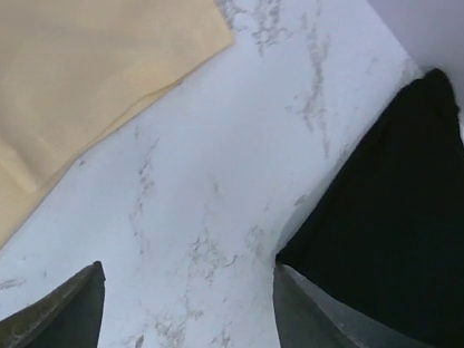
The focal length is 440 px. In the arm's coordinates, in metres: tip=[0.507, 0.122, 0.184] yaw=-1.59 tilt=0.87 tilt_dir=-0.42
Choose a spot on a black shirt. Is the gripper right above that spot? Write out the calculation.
Black shirt: pixel (407, 237)
Going straight down, the gripper lands at: (87, 226)
Gap right in the picture ≈ 0.276 m
Gap up in the picture ≈ -0.020 m
Picture right, in the arm's axes = (cos(yaw), sin(yaw)) = (cos(-1.59), sin(-1.59)) = (-0.019, -1.000)
Picture up, in the arm's axes = (-sin(yaw), cos(yaw)) = (1.000, -0.019)
Move = gap right * picture right + gap up * picture up = 0.276 * (-0.019, -1.000) + (-0.020) * (1.000, -0.019) = (-0.025, -0.276) m
Goal = tip + move = (0.507, 0.122) + (-0.025, -0.276) = (0.482, -0.154) m
Length of the move = sqrt((-0.025)^2 + (-0.276)^2) = 0.277 m
Lined up (within 0.02 m)? 0.277 >= 0.02, so no
